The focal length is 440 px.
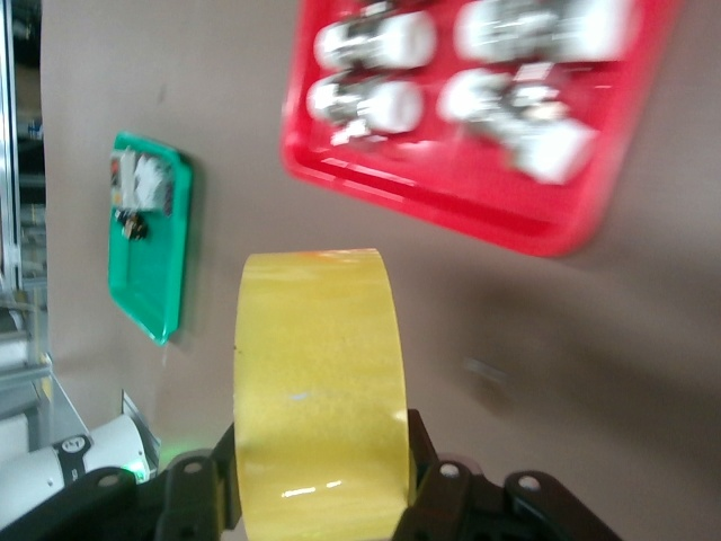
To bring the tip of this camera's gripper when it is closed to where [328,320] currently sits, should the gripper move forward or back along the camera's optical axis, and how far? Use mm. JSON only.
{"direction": "back", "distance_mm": 30}

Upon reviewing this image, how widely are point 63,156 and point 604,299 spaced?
4.146 ft

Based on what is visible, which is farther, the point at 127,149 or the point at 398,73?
the point at 127,149

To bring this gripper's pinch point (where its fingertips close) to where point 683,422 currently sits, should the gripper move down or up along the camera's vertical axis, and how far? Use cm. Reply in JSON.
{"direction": "down", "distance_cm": 4.0}

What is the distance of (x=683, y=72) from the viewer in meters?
0.270

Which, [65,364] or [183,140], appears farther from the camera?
[65,364]

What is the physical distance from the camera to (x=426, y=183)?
39.9 centimetres

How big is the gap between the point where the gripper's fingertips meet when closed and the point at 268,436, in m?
0.047

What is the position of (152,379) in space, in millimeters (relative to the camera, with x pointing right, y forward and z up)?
(-417, 858, -212)

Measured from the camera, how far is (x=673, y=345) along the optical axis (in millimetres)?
287

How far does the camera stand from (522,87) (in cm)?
30.1

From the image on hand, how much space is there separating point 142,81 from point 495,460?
0.813 meters

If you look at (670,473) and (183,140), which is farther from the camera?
(183,140)

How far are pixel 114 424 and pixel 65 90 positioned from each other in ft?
2.599

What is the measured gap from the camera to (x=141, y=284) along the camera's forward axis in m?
0.833

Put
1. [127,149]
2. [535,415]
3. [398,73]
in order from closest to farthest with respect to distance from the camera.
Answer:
[535,415], [398,73], [127,149]

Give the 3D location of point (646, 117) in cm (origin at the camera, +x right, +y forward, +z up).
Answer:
(18.7, 28.5, 10.2)

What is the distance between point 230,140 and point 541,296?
0.463m

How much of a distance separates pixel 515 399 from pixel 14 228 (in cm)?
206.3

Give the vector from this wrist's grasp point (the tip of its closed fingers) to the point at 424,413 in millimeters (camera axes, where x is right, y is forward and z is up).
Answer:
(71, 264, -79)

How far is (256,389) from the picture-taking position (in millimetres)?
124

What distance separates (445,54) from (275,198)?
27.0 cm

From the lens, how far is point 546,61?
0.965ft

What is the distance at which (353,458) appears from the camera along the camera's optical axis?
12.3 centimetres

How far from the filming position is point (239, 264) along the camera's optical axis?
616 millimetres

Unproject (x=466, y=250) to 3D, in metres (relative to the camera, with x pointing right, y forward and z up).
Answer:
(0.090, 0.381, 0.019)

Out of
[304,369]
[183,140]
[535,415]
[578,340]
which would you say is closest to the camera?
[304,369]
